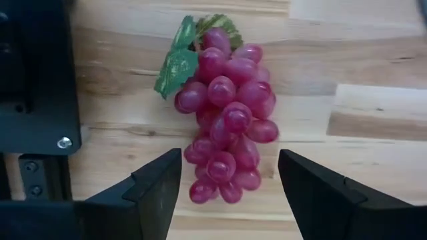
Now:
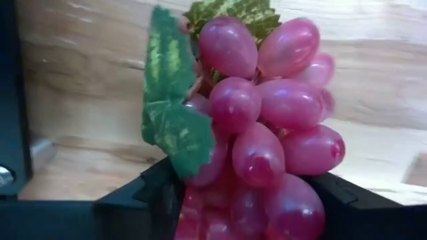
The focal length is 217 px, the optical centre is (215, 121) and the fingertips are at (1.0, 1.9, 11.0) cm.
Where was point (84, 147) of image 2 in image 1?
[109, 128]
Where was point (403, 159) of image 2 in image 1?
[324, 117]
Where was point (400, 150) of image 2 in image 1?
[319, 111]
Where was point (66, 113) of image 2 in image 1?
[97, 106]
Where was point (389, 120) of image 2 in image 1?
[307, 91]
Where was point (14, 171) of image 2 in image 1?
[72, 139]
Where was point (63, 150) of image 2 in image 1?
[95, 131]
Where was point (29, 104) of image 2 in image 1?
[78, 100]
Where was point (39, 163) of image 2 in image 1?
[82, 138]
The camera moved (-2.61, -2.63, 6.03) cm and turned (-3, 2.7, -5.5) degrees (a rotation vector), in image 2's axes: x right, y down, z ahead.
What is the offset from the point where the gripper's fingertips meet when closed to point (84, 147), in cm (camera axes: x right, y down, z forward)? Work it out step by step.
Same point in image 1: (109, 128)
Lens distortion: small
Without the rotation = (109, 128) rotated by (3, -2.7, 5.5) degrees = (96, 106)
Disparity in y = 106 - 147 = -41 px
Pixels from centre = 106 - 121 = -15 px
Depth = (focal length × move down - pixels from centre × move ahead) / disparity = (217 × (-2.63) - (-15) × 6.03) / (-41) = (-570.71 - (-90.45)) / (-41) = -480.26 / (-41) = 11.7 cm
Right of the camera = (x - centre x) × depth / focal length = (84 - 215) × 11.7 / 217 = -7.1 cm
Down from the camera = (y - centre y) × depth / focal length = (147 - 121) × 11.7 / 217 = 1.4 cm
From the fingertips = (right, down, depth) - fingertips = (-7.1, 1.4, 11.7) - (1.0, 1.9, 11.0) = (-8.1, -0.5, 0.7) cm
Between the fingers? no
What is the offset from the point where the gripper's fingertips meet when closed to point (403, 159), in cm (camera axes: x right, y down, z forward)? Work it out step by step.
Same point in image 1: (324, 117)
Lens distortion: small
Without the rotation = (324, 117) rotated by (3, -2.7, 5.5) degrees = (312, 116)
Disparity in x = 312 - 403 = -91 px
Pixels from centre = 312 - 215 = 97 px
Depth = (focal length × move right - pixels from centre × move ahead) / disparity = (217 × (-2.61) - 97 × 6.03) / (-91) = (-566.37 - 584.91) / (-91) = -1151.28 / (-91) = 12.7 cm
Right of the camera ≈ 11.2 cm
Down from the camera ≈ 2.2 cm
From the fingertips = (right, down, depth) - fingertips = (11.2, 2.2, 12.7) - (1.0, 1.9, 11.0) = (10.2, 0.3, 1.7) cm
Between the fingers? no
